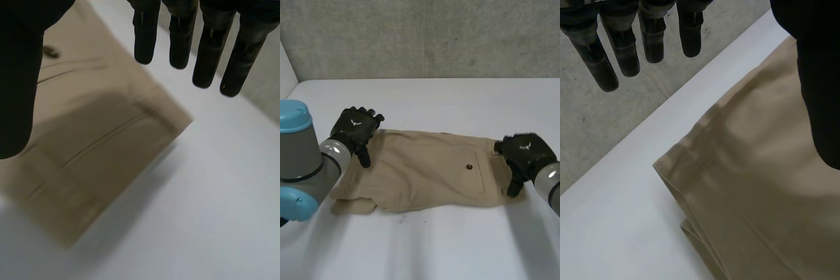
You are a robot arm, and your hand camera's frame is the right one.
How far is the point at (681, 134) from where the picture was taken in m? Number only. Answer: 0.406
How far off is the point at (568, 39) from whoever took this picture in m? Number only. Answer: 0.513
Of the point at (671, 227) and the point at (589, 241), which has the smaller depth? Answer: point at (671, 227)
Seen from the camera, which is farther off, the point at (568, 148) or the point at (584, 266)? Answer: point at (568, 148)
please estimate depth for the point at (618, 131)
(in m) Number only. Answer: 0.603
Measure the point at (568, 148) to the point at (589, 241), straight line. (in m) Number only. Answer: 0.322
